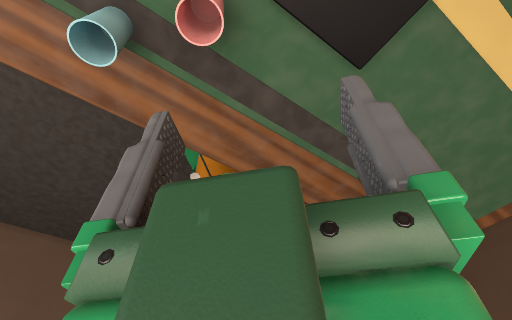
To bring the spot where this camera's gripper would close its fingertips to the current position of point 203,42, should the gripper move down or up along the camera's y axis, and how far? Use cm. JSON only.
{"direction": "up", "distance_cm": 12.8}

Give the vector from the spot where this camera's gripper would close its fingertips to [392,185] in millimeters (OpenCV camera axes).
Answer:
(44, 34, -68)

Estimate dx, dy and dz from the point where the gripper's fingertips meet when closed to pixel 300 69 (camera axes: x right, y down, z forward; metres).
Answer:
(0.076, -0.129, 0.307)

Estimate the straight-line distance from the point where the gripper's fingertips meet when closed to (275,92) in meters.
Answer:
0.35

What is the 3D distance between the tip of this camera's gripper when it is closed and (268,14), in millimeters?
314

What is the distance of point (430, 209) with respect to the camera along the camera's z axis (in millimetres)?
66

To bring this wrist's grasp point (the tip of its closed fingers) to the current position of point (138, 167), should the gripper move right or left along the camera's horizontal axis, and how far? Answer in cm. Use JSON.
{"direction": "left", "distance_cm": 5.2}

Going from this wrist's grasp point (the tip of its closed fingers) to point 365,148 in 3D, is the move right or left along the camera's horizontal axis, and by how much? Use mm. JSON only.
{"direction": "right", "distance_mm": 47}

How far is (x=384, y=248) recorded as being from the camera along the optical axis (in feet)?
0.20

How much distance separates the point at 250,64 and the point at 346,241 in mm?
431

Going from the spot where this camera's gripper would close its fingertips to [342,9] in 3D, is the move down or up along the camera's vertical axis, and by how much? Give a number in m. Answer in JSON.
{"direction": "up", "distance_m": 0.193}

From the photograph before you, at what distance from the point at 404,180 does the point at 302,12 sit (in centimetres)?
38.1

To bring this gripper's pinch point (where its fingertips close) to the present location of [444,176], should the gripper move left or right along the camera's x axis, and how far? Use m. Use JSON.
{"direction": "right", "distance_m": 0.057}

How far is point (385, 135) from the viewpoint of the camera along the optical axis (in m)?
0.10

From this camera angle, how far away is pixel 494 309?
6.349 ft

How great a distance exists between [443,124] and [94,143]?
63.14 inches

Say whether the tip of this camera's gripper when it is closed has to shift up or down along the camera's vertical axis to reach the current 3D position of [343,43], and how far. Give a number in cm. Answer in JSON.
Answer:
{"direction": "up", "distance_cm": 15.8}

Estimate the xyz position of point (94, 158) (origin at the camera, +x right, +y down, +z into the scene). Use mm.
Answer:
(-946, -9, 1586)

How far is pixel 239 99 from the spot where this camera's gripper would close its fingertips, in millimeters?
352

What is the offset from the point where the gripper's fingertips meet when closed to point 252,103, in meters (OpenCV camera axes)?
(-0.006, -0.079, 0.346)
